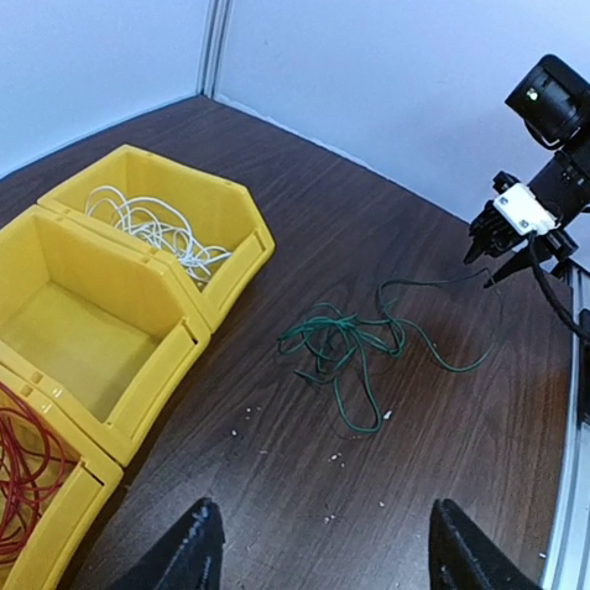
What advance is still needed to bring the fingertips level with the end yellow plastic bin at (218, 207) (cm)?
~30.6 centimetres.
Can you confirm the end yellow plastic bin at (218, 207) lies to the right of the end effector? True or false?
False.
